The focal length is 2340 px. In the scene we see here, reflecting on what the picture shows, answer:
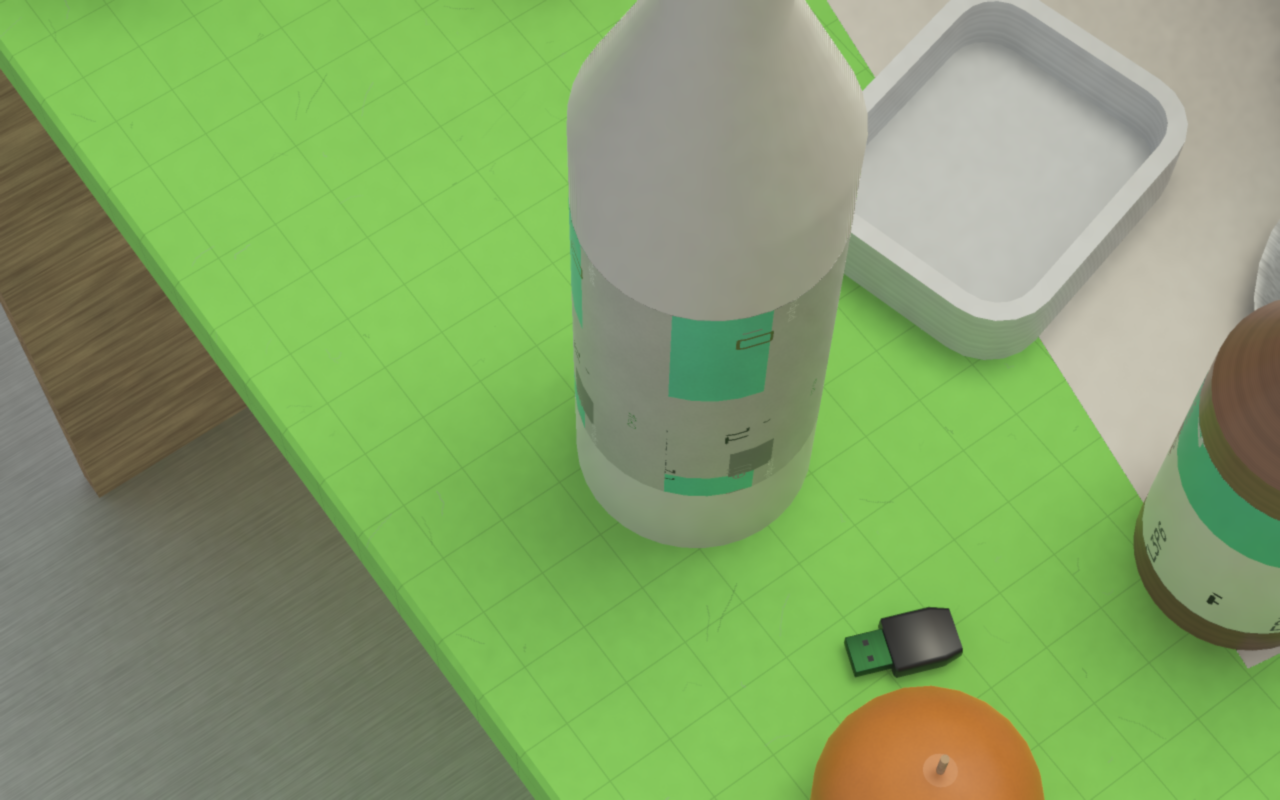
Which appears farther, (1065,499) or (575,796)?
(1065,499)

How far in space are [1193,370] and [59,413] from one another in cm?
83.9

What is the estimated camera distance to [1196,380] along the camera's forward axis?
2.513ft

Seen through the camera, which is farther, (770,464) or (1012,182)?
(1012,182)

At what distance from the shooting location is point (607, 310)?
623 millimetres

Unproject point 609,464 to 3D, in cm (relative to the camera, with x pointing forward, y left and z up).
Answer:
(70.9, 0.9, -2.0)

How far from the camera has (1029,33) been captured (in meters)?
0.81

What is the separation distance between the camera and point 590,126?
0.57m

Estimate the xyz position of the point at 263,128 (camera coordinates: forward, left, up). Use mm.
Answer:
(806, 130, 94)

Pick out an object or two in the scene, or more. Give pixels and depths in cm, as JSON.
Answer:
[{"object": "tray", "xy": [1004, 171], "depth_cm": 79.8}]

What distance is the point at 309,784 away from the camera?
144.1cm

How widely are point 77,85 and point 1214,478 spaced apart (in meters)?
0.41

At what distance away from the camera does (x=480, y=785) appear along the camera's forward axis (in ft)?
4.73

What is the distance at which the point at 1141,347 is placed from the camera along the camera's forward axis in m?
0.77

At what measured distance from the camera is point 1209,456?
2.136ft

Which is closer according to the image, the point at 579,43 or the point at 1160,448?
the point at 1160,448

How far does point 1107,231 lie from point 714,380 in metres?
0.19

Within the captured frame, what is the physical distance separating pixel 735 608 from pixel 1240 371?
178 mm
